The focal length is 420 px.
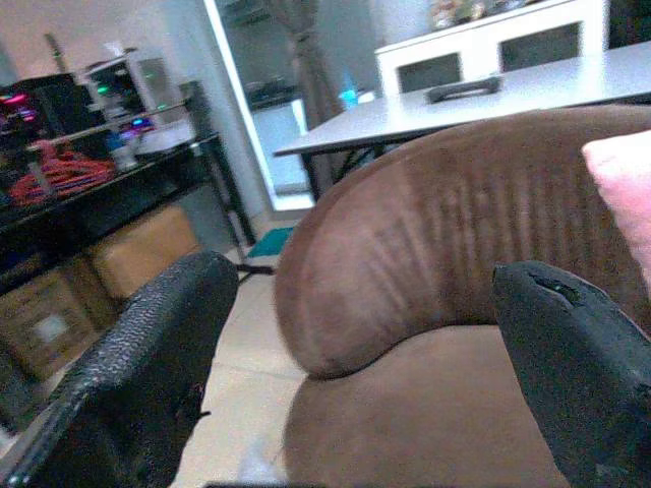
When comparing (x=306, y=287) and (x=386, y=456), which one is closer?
(x=386, y=456)

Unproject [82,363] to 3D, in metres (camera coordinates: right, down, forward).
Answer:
(-0.038, 0.018, 0.064)

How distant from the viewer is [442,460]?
1.737 feet

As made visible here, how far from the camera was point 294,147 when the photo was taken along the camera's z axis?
1068 millimetres

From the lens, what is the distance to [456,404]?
604 mm

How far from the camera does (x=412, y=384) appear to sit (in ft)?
2.195

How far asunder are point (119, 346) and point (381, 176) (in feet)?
2.453

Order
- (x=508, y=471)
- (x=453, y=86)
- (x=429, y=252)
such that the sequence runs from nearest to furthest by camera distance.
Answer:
(x=508, y=471)
(x=429, y=252)
(x=453, y=86)

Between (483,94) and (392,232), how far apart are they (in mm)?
551

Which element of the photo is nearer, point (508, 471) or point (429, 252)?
point (508, 471)

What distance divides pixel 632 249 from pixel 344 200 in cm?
46.9

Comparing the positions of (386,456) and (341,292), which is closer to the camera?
(386,456)

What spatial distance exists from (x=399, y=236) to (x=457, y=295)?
0.155m

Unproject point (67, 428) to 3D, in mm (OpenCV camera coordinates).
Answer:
(-40, 28, 63)

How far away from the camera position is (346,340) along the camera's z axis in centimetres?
72.7

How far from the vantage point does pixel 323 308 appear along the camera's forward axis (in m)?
0.709

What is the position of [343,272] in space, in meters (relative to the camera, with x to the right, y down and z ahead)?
(0.023, 0.050, 0.727)

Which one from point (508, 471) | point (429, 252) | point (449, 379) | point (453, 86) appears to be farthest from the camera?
point (453, 86)

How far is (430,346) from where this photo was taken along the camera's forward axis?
76.0 cm

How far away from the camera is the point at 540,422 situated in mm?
79

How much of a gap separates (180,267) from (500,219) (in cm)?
70.6

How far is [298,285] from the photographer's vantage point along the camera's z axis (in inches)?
27.99

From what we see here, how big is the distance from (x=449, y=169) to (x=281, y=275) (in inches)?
14.09
